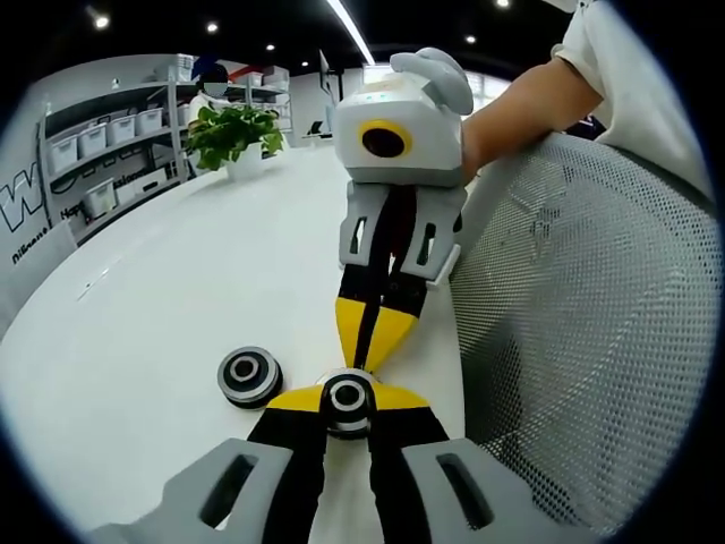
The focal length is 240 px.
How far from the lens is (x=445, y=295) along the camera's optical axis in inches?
8.61

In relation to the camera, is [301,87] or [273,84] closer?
[273,84]

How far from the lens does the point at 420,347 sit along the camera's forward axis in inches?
6.71

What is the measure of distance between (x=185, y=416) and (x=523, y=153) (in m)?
0.397

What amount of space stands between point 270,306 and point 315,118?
5.855 meters

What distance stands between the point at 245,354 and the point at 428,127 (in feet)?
0.564

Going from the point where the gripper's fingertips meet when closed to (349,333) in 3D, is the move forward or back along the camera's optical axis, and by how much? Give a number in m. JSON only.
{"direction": "forward", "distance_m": 0.029}

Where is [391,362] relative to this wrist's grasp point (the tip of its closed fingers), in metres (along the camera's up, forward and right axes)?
(-0.002, 0.045, 0.020)

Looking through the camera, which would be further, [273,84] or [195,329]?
[273,84]

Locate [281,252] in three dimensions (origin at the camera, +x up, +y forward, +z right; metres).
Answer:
(0.030, 0.290, -0.095)

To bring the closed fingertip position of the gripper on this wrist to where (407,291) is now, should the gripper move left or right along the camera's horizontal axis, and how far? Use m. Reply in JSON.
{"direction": "right", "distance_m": 0.025}

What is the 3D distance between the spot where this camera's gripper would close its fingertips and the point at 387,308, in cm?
4.7

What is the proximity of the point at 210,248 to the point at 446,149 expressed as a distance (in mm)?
334

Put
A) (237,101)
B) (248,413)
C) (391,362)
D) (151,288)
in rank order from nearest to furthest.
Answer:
1. (248,413)
2. (391,362)
3. (151,288)
4. (237,101)

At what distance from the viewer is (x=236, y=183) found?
0.703 metres

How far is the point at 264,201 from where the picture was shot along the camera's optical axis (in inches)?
19.01

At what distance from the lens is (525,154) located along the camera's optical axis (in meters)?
0.195

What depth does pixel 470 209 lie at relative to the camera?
27.4 centimetres

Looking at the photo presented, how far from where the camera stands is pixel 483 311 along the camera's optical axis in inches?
8.42

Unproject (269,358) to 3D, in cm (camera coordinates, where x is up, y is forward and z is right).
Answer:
(-5.4, 14.2, -5.7)

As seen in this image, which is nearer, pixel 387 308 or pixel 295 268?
pixel 387 308

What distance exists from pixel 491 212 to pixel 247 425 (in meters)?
0.312

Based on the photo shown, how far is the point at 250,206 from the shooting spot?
45.8 cm

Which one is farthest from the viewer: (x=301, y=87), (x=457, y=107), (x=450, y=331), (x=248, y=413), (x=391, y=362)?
(x=301, y=87)

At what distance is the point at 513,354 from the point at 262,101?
15.769 ft

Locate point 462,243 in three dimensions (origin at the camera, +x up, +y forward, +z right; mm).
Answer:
(42, 285, 135)

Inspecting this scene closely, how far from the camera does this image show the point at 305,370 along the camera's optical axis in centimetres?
15.5
